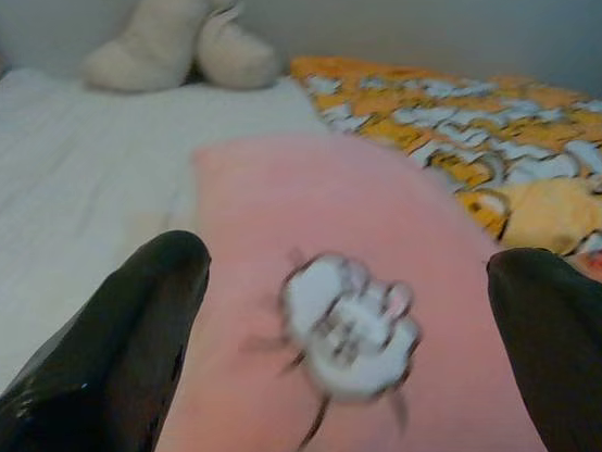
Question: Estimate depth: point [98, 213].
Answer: ~55 cm

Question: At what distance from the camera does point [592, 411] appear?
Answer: ~7 cm

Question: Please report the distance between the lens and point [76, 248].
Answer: ~48 cm

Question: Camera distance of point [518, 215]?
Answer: ~47 cm

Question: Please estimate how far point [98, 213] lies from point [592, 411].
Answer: ~56 cm

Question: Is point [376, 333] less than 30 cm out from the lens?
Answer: yes

